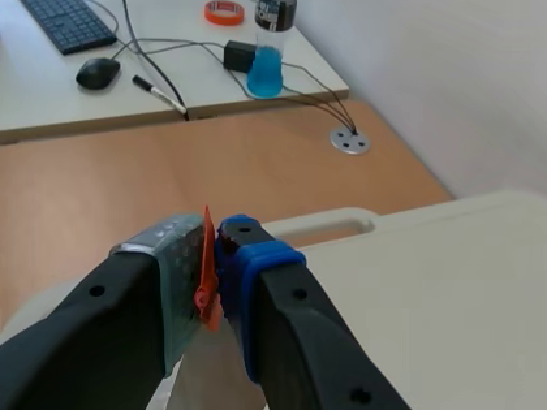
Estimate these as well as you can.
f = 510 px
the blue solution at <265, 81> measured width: 0.06 meters
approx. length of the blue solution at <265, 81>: 0.09 meters
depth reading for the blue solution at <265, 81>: 0.95 meters
